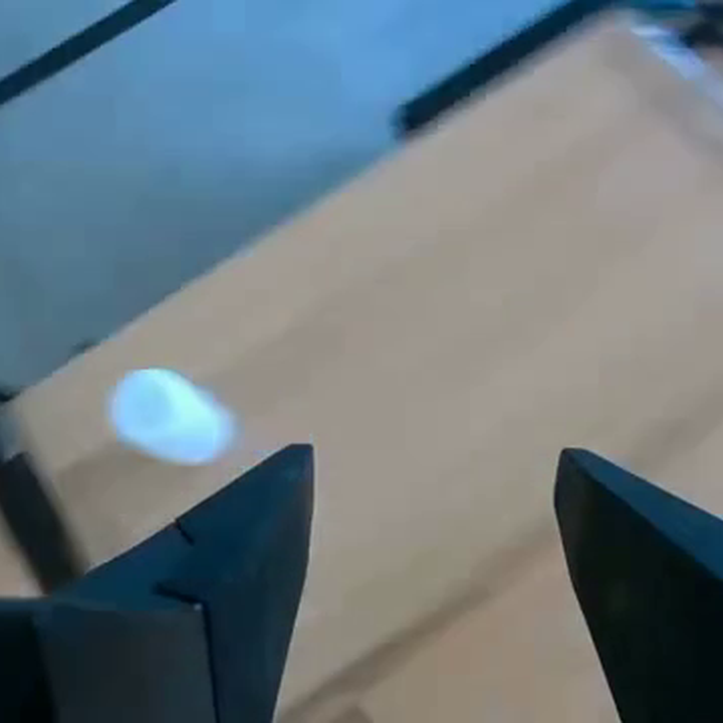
Q1. Say the depth of the white cap near x=169, y=420. [millimeters]
A1. 261 mm.

Q2. From the jaws, how far left or right is the white cap near x=169, y=420? [millimeters]
A2. 95 mm left.

